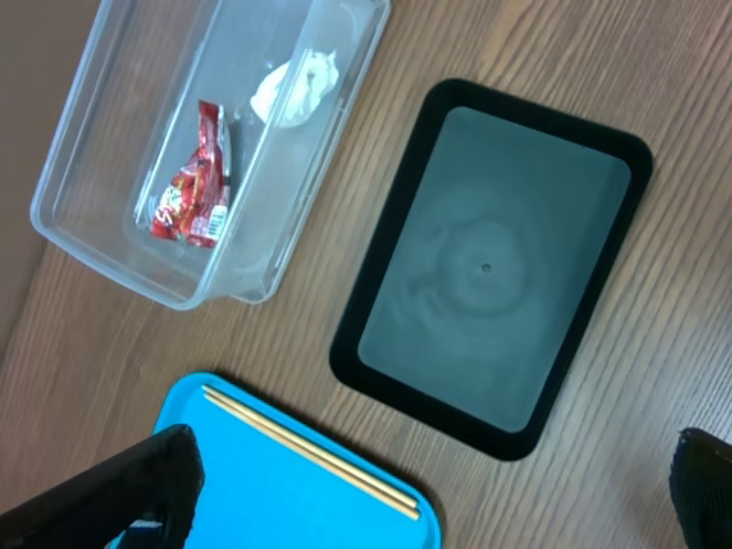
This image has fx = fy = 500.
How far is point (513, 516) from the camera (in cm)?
42.8
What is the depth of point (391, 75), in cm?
45.0
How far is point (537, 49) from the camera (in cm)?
41.9
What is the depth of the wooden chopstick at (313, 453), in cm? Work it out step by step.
Physical size ≈ 23.8 cm
Opposite edges: (206, 394), (418, 511)
Size in the image = √((418 − 206)² + (511 − 394)²) = 242 px
Distance from the camera = focal length × physical size / size in the image = 500 × 23.8 / 242 = 49.2 cm
